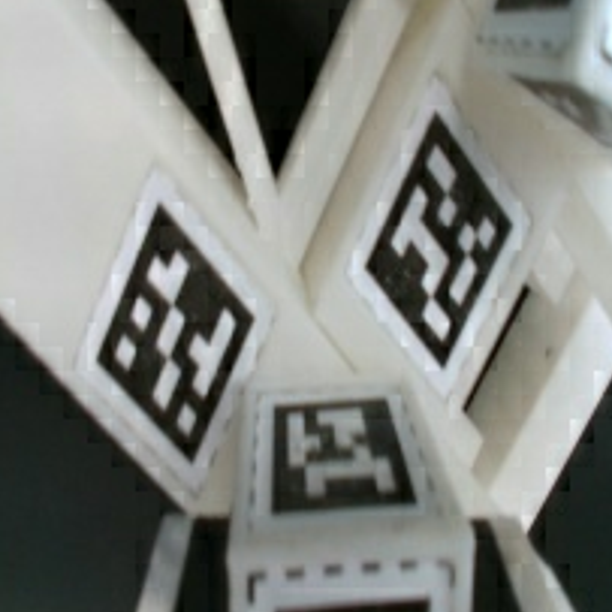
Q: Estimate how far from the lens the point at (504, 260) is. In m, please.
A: Approximately 0.096m.
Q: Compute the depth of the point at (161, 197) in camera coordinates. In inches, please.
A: It's about 3.4in away.
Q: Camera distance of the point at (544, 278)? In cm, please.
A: The camera is 17.9cm from the point at (544, 278).
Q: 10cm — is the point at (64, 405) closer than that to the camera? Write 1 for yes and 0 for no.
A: 0
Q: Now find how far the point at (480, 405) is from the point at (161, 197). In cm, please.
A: approx 15.3cm
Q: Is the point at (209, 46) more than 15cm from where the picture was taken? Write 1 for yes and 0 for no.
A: 0
